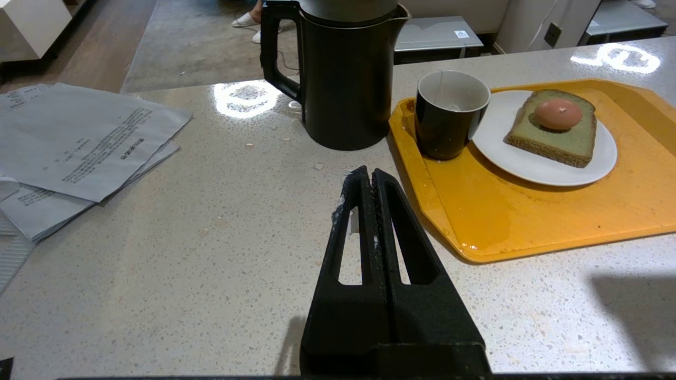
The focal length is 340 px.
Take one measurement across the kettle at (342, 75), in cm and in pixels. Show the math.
Physical size ~ 18.2 cm
Edge pixels: (263, 75), (392, 75)
Apparent size = 392 - 263 = 129 px
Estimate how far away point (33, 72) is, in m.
2.12
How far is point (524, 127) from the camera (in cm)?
49.2
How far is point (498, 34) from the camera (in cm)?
211.6
